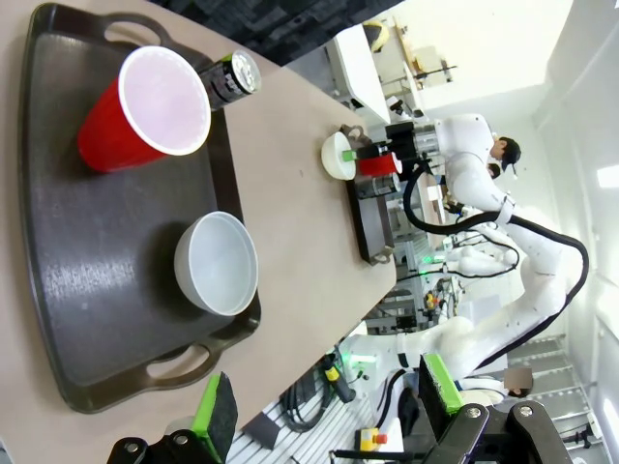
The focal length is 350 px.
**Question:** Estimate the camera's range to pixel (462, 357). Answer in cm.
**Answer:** 89.2 cm

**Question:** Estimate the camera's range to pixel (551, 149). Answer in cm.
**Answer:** 393.4 cm

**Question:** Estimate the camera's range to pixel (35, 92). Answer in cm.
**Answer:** 24.0 cm

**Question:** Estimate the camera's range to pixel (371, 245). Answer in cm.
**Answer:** 99.5 cm

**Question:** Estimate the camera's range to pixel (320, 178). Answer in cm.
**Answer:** 81.3 cm

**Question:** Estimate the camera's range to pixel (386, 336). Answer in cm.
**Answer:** 113.8 cm

